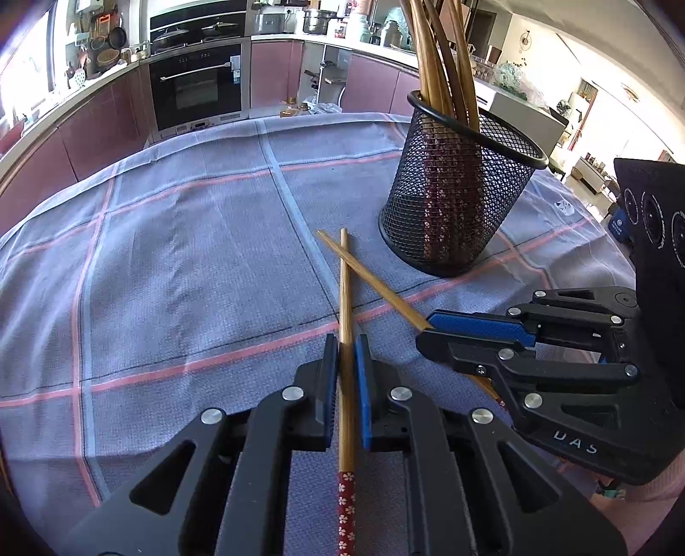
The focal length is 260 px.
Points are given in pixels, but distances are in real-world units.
Between the spot at pixel (470, 211) and the spot at pixel (535, 196), the distance is 25 centimetres.
Looking at the spot at pixel (189, 359) and the spot at pixel (535, 196), the camera sits closer to the spot at pixel (189, 359).
The spot at pixel (347, 442) lies at roughly 10 centimetres from the camera.
